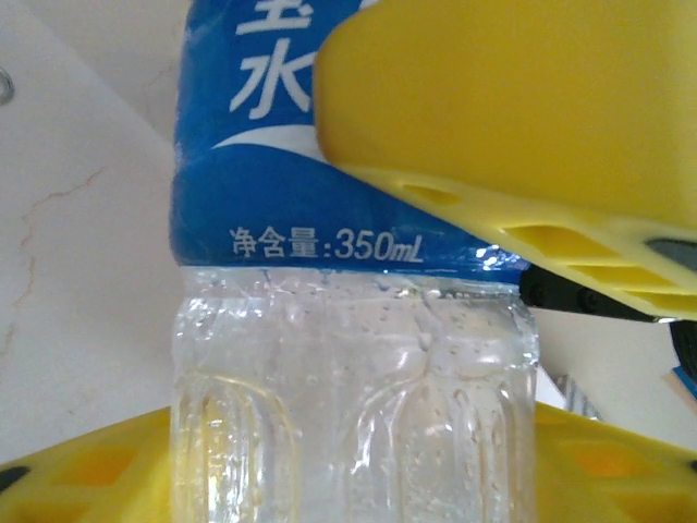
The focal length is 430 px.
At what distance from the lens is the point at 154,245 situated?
0.300m

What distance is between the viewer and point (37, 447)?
0.656 ft

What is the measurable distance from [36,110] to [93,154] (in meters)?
0.044

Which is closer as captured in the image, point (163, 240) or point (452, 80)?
point (452, 80)

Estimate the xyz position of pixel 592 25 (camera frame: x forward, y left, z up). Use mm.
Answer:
(35, -20, 19)

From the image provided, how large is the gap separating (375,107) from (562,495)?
0.062 m

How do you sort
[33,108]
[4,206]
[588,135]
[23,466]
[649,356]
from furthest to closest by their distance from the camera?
[649,356] → [33,108] → [4,206] → [23,466] → [588,135]

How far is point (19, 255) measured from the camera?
23.8cm

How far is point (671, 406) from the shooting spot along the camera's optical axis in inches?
23.96

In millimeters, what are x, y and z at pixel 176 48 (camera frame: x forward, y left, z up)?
(439, 178, 220)

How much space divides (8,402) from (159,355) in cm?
7.5

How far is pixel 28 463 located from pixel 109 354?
199mm

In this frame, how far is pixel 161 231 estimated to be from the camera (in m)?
0.310

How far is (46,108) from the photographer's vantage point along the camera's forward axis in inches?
11.77

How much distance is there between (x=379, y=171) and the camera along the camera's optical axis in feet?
0.146

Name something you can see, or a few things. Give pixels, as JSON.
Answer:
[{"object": "blue-labelled bottle", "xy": [349, 327]}]

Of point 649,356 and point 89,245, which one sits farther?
point 649,356

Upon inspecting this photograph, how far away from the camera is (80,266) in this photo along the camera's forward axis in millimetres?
257
